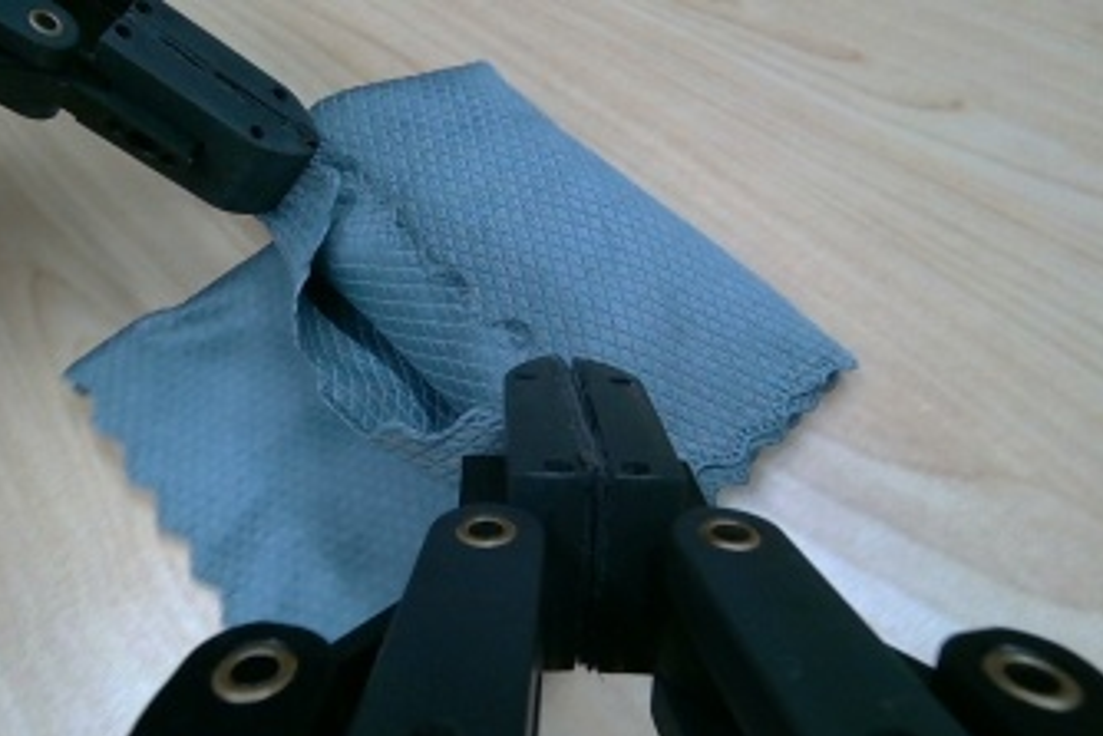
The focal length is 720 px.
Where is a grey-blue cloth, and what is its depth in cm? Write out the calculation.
Location: (470, 255)
Endpoints: (227, 620), (628, 186)
Apparent span = √((628 − 227)² + (620 − 186)²) = 591 px
Actual span ≈ 12.4 cm
Depth = focal length × actual span ÷ apparent span = 720 × 12.4 ÷ 591 = 15.1 cm
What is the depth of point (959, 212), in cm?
18.4
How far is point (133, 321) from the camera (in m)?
0.18
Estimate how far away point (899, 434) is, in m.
0.15
